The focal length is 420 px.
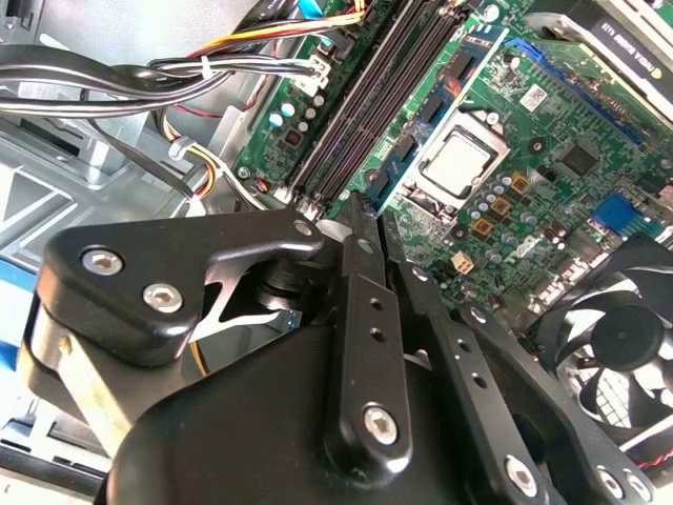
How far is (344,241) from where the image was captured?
12.9cm

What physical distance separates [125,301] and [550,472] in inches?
3.64

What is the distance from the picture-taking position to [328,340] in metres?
0.089

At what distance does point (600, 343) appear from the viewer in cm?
22.5

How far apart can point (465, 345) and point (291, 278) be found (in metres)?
0.048

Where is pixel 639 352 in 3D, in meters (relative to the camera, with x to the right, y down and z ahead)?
(0.151, 0.052, 0.205)

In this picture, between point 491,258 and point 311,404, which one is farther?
point 491,258

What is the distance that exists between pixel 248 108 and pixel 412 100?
10.2 centimetres

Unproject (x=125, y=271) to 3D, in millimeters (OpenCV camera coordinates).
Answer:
(-38, 4, 75)

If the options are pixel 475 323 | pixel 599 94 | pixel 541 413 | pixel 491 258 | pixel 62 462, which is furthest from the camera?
pixel 491 258

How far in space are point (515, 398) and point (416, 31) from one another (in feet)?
0.656

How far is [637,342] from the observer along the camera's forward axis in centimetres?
20.8

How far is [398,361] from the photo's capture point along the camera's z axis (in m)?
0.082

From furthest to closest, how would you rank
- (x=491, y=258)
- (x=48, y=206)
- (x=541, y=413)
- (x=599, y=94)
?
(x=491, y=258), (x=599, y=94), (x=48, y=206), (x=541, y=413)

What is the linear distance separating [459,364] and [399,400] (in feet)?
0.071

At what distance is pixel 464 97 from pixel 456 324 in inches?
7.27

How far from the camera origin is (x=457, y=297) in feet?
1.056

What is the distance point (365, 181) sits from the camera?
27.7 cm

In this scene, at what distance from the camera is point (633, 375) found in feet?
0.671

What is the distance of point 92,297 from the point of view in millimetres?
68

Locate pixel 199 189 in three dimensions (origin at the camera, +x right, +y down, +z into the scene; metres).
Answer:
(-0.081, -0.035, 0.249)

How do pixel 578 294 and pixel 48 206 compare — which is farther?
pixel 578 294

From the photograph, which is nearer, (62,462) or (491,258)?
(62,462)
